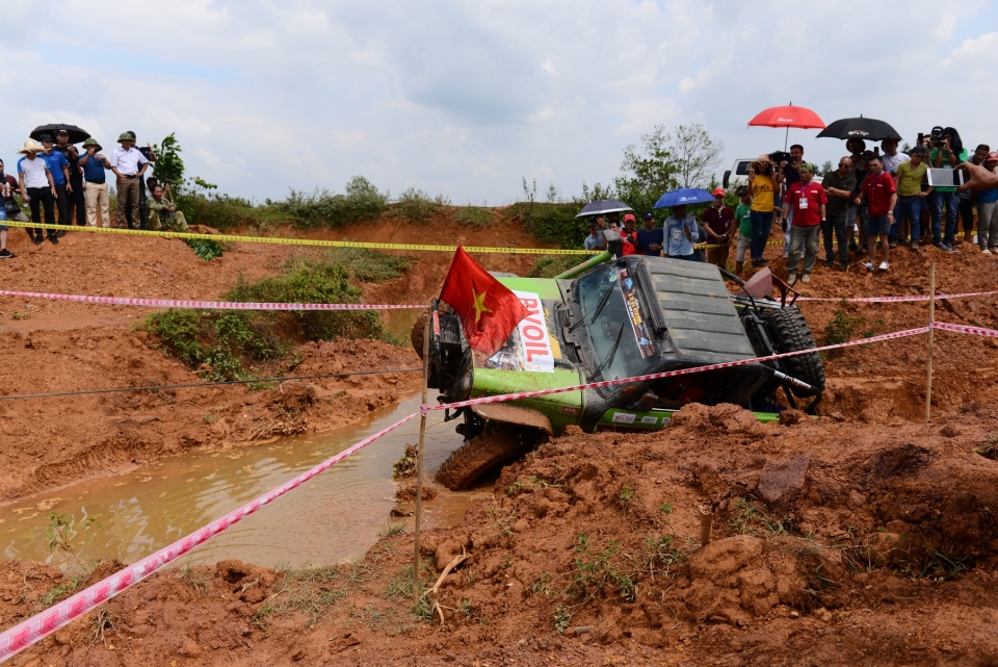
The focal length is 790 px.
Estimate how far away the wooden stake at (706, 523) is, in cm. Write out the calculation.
Edge pixels: (704, 505), (707, 544)
True size ≈ 19.4 cm
Apparent size = √((707 - 704)² + (544 - 505)²) = 39 px
Distance from the camera = focal length × true size / apparent size = 790 × 19.4 / 39 = 393.0 cm
